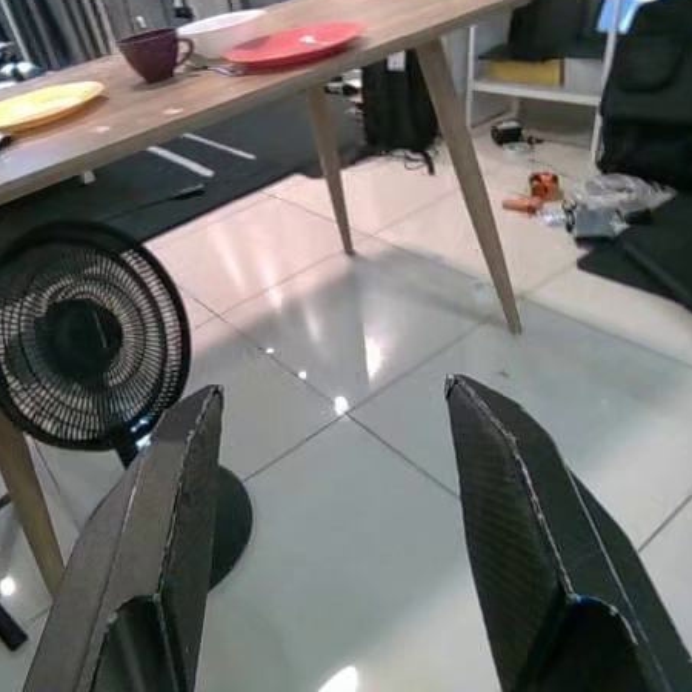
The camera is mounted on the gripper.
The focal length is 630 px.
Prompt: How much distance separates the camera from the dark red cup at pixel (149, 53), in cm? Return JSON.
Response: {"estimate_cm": 90}

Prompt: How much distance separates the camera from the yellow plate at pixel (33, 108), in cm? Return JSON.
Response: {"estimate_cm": 91}

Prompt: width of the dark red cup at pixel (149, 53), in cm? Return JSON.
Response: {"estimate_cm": 8}

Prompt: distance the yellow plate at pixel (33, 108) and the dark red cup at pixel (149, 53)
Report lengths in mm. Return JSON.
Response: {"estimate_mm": 189}

